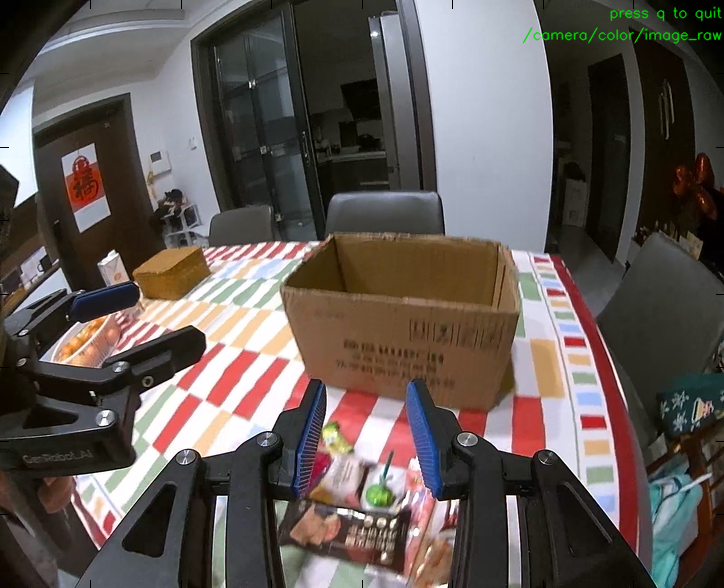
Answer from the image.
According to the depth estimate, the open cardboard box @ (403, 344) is 10.2 inches from the camera.
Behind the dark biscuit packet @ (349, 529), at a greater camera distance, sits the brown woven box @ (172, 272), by 16.3 inches.
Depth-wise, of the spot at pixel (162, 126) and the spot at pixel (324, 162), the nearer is the spot at pixel (162, 126).
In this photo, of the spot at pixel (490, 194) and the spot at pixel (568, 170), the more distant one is the spot at pixel (568, 170).
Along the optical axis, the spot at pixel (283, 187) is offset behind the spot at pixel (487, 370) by 57.4 inches.
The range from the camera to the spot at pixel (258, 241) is 35.7 inches.
